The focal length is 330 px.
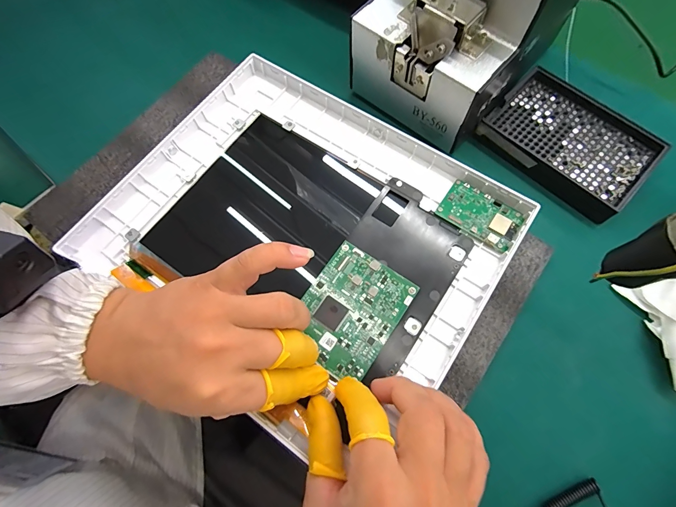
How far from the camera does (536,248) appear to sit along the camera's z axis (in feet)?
0.895

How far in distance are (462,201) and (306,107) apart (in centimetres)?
17.6

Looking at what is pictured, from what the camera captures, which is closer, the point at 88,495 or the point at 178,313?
the point at 178,313

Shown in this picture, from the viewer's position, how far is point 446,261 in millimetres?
265

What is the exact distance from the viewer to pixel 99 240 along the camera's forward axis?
30.0 cm

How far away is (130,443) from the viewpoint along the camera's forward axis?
39.4cm

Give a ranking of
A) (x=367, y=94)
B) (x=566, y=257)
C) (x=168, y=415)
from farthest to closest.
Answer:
(x=168, y=415), (x=367, y=94), (x=566, y=257)

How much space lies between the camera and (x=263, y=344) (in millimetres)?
178

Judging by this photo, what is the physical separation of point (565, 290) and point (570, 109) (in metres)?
0.176

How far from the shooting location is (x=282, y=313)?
7.10 inches

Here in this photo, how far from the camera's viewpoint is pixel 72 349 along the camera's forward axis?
18.3 cm

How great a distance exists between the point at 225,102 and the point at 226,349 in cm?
26.7

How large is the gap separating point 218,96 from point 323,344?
260 mm

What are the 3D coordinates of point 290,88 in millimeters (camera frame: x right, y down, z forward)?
(-48, -166, 335)

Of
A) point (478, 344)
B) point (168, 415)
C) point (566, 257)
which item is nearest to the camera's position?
point (478, 344)

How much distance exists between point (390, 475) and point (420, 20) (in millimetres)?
298

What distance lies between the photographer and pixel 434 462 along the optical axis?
0.170 meters

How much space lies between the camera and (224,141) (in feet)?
1.041

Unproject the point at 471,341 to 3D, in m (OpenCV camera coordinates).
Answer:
(0.101, 0.066, 0.251)

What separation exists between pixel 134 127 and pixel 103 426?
0.349 m

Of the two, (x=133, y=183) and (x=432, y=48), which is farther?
(x=133, y=183)

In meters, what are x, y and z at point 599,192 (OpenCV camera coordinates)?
(0.224, -0.052, 0.285)

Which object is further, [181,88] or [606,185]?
[181,88]
